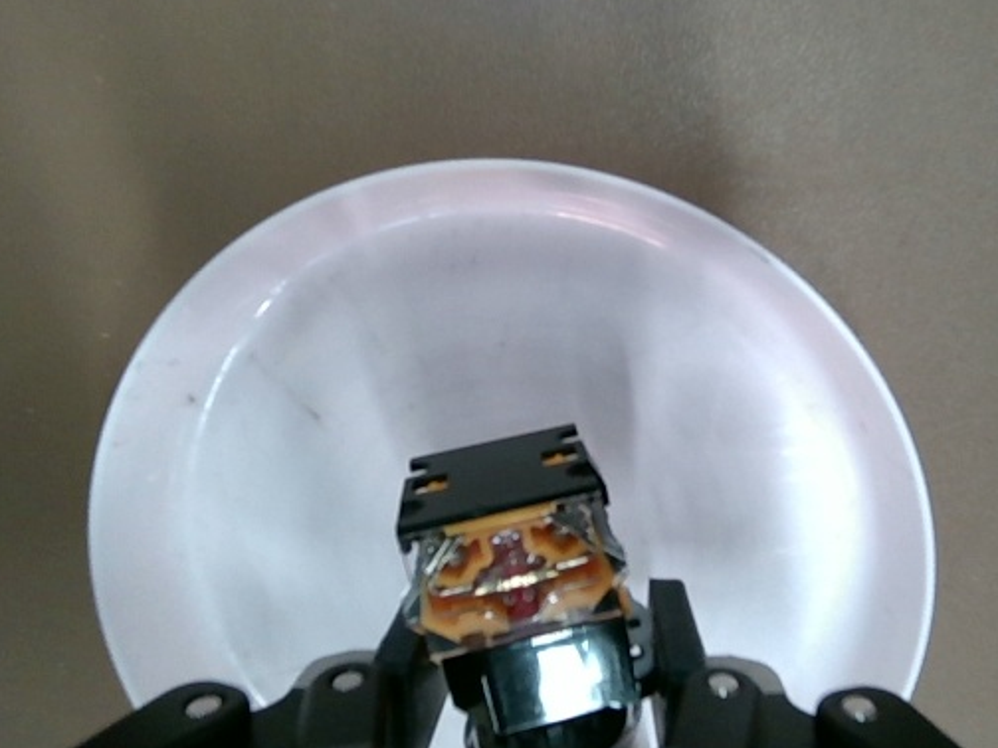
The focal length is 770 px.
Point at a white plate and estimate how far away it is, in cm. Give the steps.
Location: (432, 307)
Edges: (104, 429), (908, 436)
Size in pixels = √((908 - 104)² + (436 - 429)²) = 804 px
True size ≈ 17.0 cm
Depth = focal length · true size / size in pixels = 770 · 17.0 / 804 = 16.3 cm
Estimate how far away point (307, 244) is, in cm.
15.6
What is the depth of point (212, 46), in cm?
16.1
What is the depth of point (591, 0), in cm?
15.7
